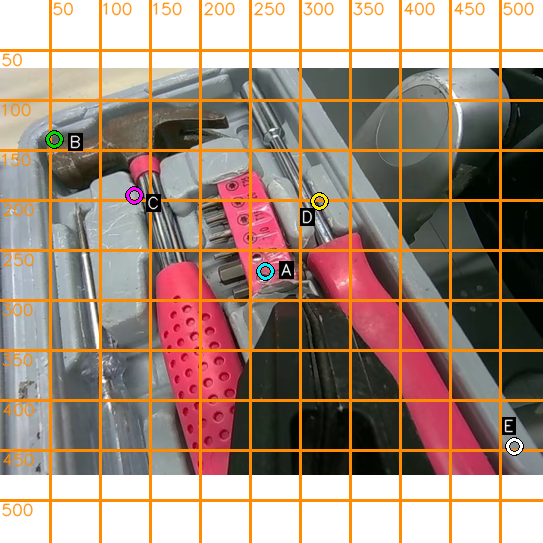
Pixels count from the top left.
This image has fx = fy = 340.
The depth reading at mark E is 7.6 cm.
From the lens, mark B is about 12.8 cm away.
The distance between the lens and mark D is 11.1 cm.
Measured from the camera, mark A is 10.0 cm away.
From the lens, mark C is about 11.8 cm away.
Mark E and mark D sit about 8.3 cm from each other.
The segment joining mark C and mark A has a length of 5.7 cm.
